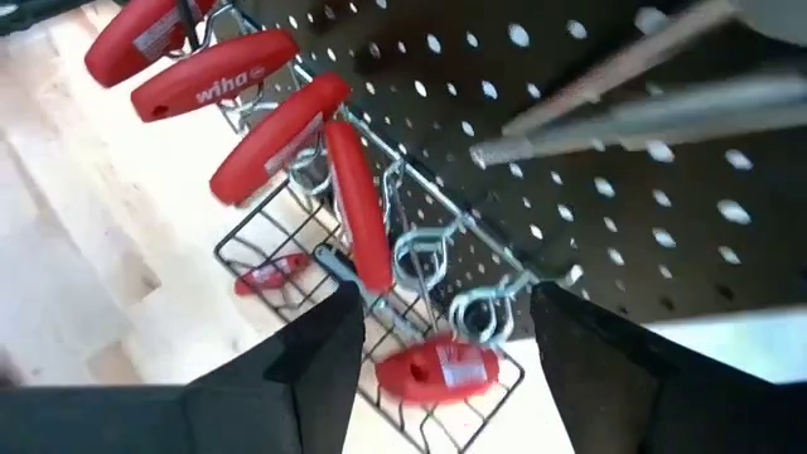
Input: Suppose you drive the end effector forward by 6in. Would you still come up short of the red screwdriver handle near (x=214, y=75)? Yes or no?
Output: No
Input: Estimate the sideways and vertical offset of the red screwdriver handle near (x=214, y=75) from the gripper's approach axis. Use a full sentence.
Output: The sideways and vertical offset from the gripper's axis to the red screwdriver handle near (x=214, y=75) is 9.5cm left and 5.6cm up.
